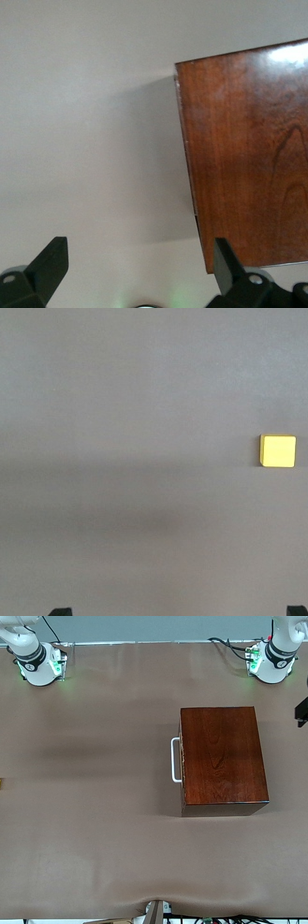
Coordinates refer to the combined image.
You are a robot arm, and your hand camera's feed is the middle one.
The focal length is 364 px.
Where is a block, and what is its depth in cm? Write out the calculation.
Location: (278, 452)
Edges: (259, 451), (295, 451)
Apparent span = 295 - 259 = 36 px
True span: about 5.6 cm
Depth = focal length * true span / apparent span = 364 * 5.6 / 36 = 56.6 cm
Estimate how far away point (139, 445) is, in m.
0.632
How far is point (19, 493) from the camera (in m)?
0.657
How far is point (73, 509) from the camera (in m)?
0.658
